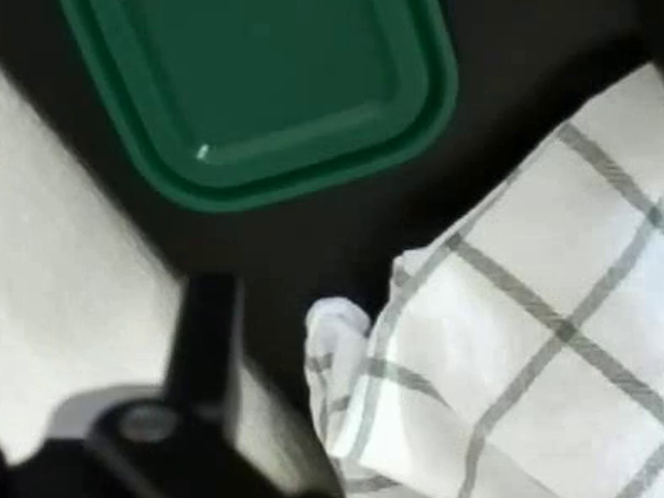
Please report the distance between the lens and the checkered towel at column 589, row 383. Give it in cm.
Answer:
29.8 cm
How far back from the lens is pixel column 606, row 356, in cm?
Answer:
29.7 cm
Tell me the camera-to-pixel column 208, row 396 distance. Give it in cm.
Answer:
12.8 cm
